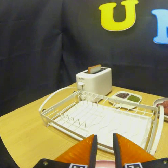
what is distance of the white toaster at (94, 80) to the camera
Reply in plain English.
Answer: Approximately 54.8 cm.
What distance is the white dish rack at (102, 119) from the camera at? Reply in plain English.
Answer: Maybe 44.2 cm.
Give me the range from the camera to pixel (70, 111). Reply in plain English.
Answer: Approximately 52.4 cm.
Estimate how far from the lens pixel (97, 130) is. Reply in plain English.
Answer: Pixel (97, 130) sits about 38.3 cm away.
Depth of pixel (93, 98) from the viewer? Reply in plain English.
Answer: Estimated at 57.1 cm.
I need to know if the wooden table at (27, 134) is closer than 20 cm to the camera.
Answer: no
